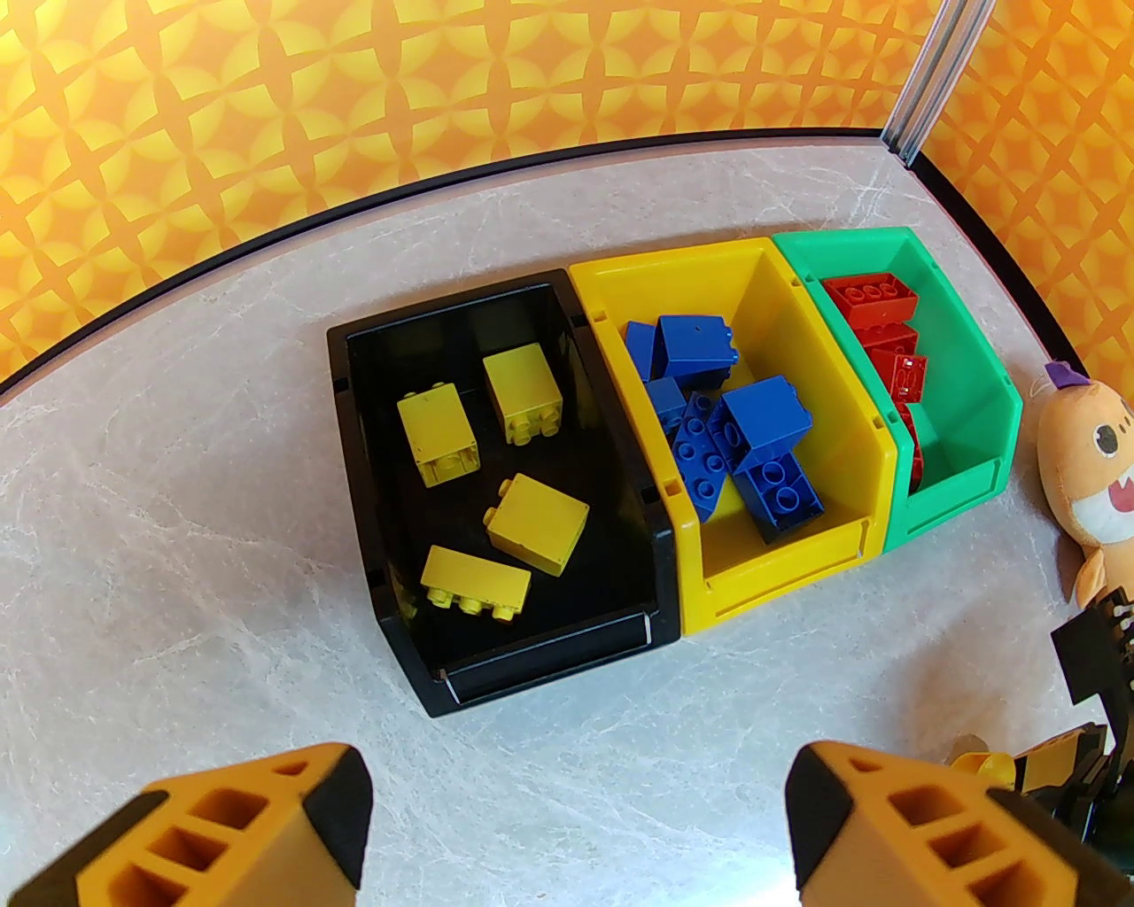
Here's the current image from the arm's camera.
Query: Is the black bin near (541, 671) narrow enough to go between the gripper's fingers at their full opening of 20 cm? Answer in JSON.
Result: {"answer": true}
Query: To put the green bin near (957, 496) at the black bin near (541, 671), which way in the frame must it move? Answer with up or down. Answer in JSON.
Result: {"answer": "down"}
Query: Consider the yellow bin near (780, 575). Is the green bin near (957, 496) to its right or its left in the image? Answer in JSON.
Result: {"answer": "right"}
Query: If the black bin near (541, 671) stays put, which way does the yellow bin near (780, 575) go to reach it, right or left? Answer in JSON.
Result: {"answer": "left"}
